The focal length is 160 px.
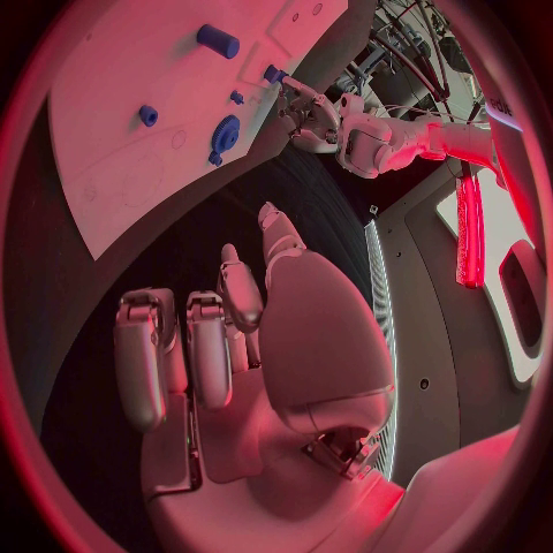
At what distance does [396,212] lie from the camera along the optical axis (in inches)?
80.51

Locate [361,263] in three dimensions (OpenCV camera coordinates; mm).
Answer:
(1223, -141, 1926)

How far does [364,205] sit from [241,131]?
9.132 ft

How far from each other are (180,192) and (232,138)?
127 millimetres

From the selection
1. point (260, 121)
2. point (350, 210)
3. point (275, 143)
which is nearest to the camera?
point (260, 121)

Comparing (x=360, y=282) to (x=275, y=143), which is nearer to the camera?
(x=275, y=143)

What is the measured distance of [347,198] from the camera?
232.8 cm

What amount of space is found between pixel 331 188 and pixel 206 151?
6.808ft

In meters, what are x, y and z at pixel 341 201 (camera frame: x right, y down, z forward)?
(1.017, -0.884, 2.043)

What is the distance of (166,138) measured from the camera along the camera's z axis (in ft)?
0.426

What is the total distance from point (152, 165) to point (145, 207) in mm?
63

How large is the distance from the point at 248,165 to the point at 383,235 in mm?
2607

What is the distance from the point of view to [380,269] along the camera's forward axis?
2.034 m

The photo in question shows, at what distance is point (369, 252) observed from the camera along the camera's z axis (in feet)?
7.513

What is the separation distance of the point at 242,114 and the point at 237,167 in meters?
0.208

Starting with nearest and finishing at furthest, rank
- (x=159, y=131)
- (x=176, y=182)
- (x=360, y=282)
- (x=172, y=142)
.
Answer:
(x=159, y=131), (x=172, y=142), (x=176, y=182), (x=360, y=282)

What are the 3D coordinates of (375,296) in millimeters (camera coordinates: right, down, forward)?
(1479, 238, 1938)

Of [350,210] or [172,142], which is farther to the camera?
[350,210]

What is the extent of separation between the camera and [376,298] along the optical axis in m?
1.908

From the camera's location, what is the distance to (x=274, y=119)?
1.198ft

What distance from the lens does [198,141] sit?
0.185 m

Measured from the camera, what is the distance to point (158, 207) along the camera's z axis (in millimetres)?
213

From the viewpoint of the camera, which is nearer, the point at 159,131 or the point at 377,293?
the point at 159,131
